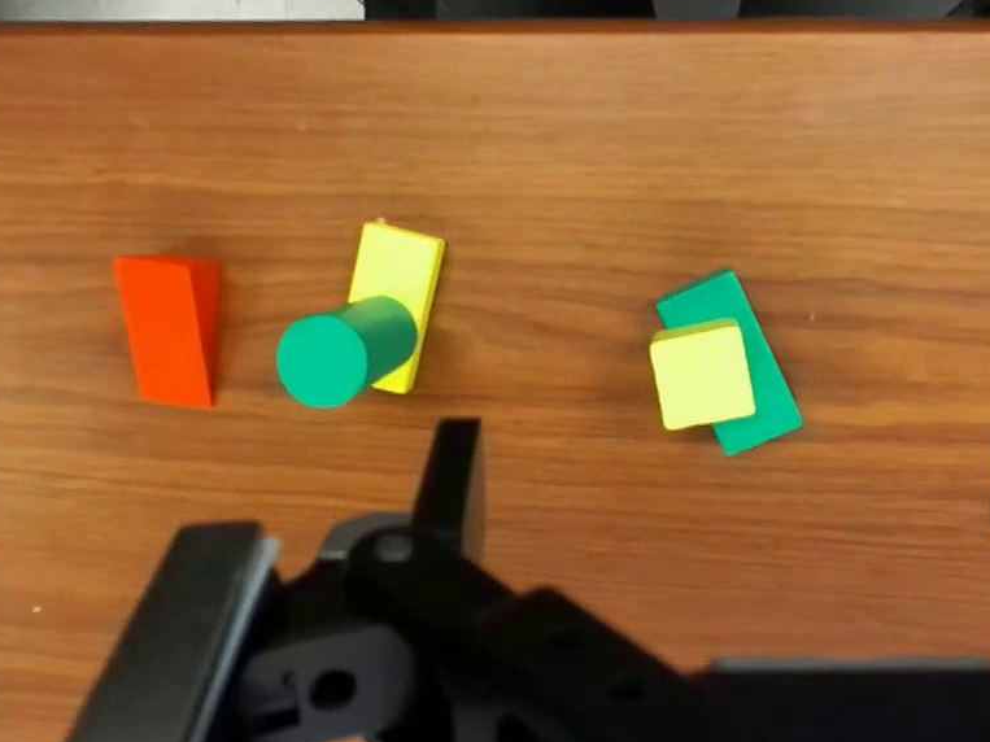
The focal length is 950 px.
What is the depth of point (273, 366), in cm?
38.7
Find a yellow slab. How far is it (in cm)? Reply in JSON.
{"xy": [397, 260], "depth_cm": 36.1}
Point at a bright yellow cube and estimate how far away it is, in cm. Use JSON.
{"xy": [697, 353], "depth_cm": 30.6}
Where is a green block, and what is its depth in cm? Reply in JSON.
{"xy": [715, 299], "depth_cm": 33.0}
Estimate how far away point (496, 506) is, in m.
0.382
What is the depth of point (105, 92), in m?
0.381
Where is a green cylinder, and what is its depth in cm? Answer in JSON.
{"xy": [352, 344], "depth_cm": 30.7}
